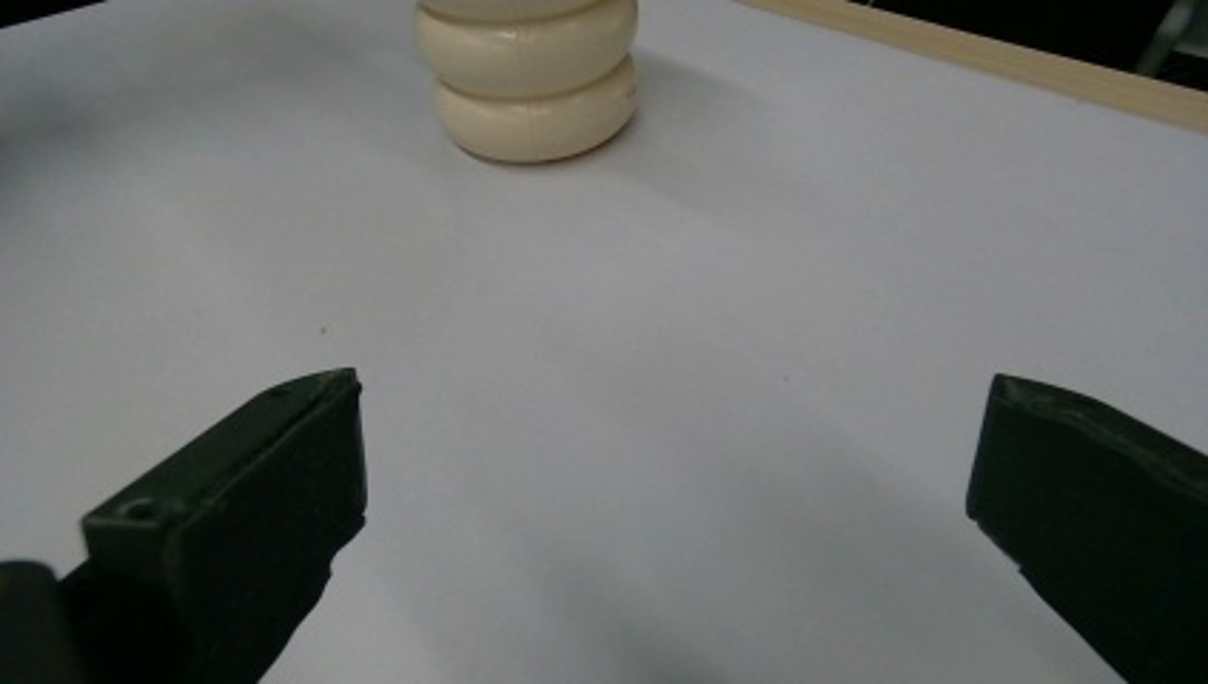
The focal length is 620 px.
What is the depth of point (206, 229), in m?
0.281
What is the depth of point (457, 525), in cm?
17.8
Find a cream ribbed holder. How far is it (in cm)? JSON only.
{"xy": [531, 64], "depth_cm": 25.4}
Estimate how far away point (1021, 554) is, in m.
0.080
